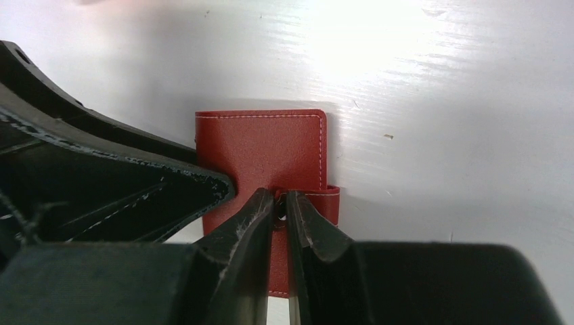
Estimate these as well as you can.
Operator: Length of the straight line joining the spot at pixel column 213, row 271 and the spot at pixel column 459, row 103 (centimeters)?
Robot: 12.8
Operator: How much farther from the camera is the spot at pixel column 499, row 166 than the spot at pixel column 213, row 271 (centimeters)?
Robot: 8.2
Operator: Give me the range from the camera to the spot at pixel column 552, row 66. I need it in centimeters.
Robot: 11.2
